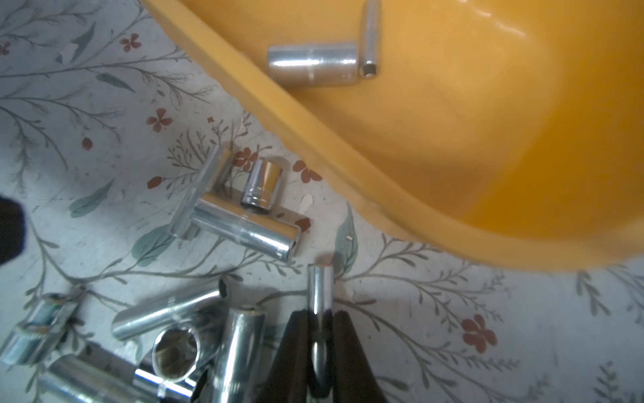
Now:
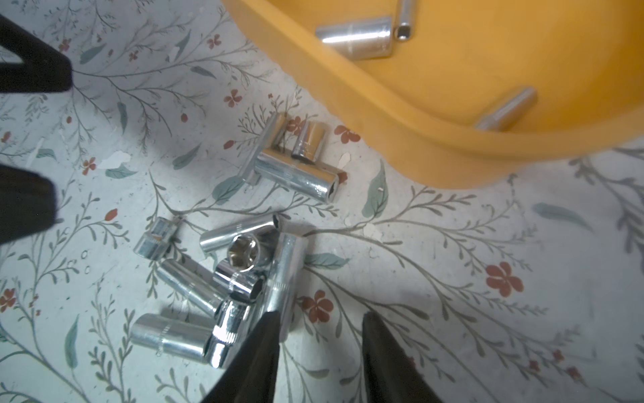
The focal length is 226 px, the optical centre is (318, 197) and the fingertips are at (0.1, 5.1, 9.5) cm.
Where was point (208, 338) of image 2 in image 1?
out of view
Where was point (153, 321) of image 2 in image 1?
out of view
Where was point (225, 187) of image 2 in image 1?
[151, 241]
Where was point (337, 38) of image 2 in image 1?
[295, 62]
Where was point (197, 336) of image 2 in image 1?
out of view
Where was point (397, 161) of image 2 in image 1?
[365, 211]
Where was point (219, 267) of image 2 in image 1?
[144, 366]
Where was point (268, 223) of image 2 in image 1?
[212, 293]
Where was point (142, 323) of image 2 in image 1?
out of view
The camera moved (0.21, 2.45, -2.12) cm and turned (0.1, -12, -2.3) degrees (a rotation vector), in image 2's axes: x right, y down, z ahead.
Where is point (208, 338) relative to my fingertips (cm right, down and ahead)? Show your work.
Same point in image 1: out of view, so can't triangulate
Estimated depth: about 11.7 cm
Right of the camera: about -5.7 cm
Down from the camera: about 6.8 cm
From the fingertips = (right, down, depth) - fingertips = (-5.7, 6.8, 11.7) - (0.1, 5.1, 9.5) = (-5.8, 1.7, 2.2) cm
Between the fingers? no
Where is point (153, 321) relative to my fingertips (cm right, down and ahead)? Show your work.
Same point in image 1: out of view, so can't triangulate
Estimated depth: about 12.5 cm
Right of the camera: about -9.2 cm
Down from the camera: about 6.5 cm
From the fingertips = (right, down, depth) - fingertips = (-9.2, 6.5, 12.5) - (0.1, 5.1, 9.5) = (-9.3, 1.4, 3.0) cm
Between the fingers? no
